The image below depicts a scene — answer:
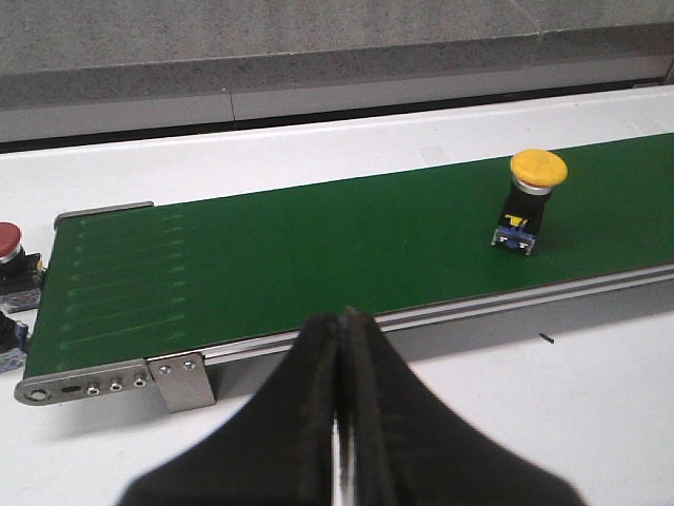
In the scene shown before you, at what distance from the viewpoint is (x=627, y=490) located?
34.3 centimetres

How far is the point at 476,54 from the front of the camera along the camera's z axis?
2.017 feet

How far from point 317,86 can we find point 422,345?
34.2 cm

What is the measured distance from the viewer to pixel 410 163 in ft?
1.944

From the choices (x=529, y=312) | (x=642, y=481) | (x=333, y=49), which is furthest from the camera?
(x=333, y=49)

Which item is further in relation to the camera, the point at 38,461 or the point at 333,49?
the point at 333,49

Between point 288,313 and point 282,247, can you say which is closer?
point 288,313

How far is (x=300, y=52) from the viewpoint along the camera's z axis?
0.576 metres

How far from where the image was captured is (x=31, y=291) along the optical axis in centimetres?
43.3

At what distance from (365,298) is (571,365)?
0.585ft

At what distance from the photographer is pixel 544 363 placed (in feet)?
1.348

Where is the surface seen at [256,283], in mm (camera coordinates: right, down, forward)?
(-60, 39, 380)

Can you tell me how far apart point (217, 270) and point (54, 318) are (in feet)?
0.369

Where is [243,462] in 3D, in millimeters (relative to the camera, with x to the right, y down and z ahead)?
(-12, 29, 64)

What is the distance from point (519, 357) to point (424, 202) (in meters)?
0.146

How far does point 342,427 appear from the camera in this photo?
0.102 metres

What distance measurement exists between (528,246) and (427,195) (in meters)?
0.098

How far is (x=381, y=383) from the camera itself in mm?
85

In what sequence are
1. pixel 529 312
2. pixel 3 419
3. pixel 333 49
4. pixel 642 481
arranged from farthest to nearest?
pixel 333 49 > pixel 529 312 > pixel 3 419 > pixel 642 481

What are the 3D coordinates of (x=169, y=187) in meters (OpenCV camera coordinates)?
(-0.183, -0.046, 0.562)

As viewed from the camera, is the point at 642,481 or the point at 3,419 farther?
the point at 3,419

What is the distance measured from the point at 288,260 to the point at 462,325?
0.527ft

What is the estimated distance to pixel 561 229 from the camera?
1.366 ft
